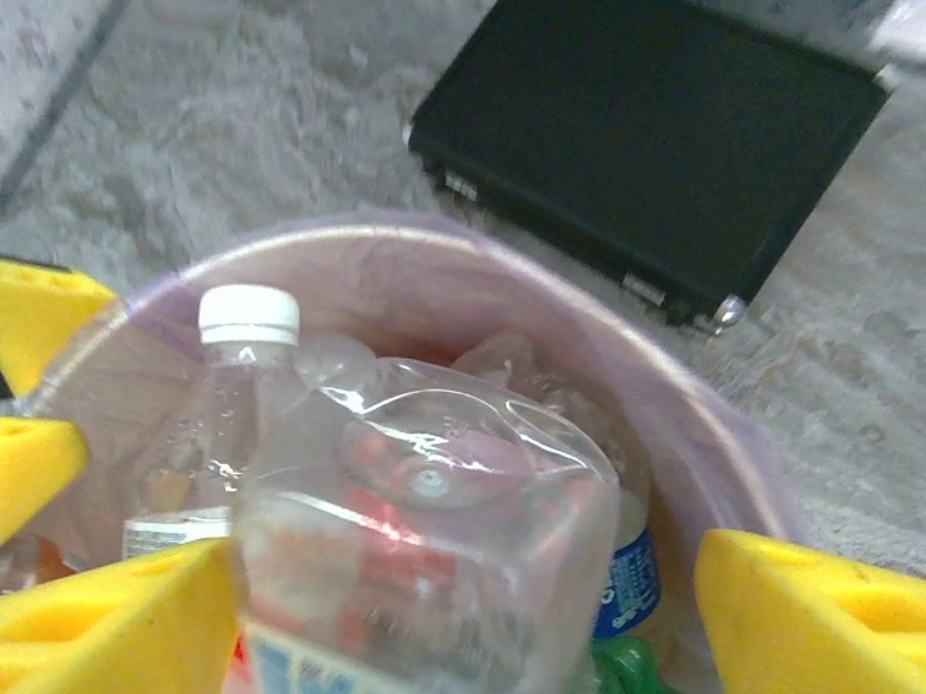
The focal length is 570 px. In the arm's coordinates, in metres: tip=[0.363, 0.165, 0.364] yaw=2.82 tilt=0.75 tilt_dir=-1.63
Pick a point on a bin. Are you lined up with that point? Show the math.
Bin: at (415, 285)
Going straight down, the gripper lands at: (579, 516)
Offset right in the image ≈ -0.034 m
Offset up in the image ≈ 0.080 m
Image right, in the arm's axes = (cos(yaw), sin(yaw)) = (cos(2.82), sin(2.82)) = (-0.949, 0.316)
Image up, in the arm's axes = (-sin(yaw), cos(yaw)) = (-0.316, -0.949)
Move = offset right × image right + offset up × image up = -0.034 × (-0.949, 0.316) + 0.080 × (-0.316, -0.949) = (0.007, -0.087) m
Target = tip + move = (0.363, 0.165) + (0.007, -0.087) = (0.370, 0.078) m
Distance to move = √(0.007² + (-0.087)²) = 0.087 m
Lined up (within 0.02 m)? 0.087 ≥ 0.02, so no
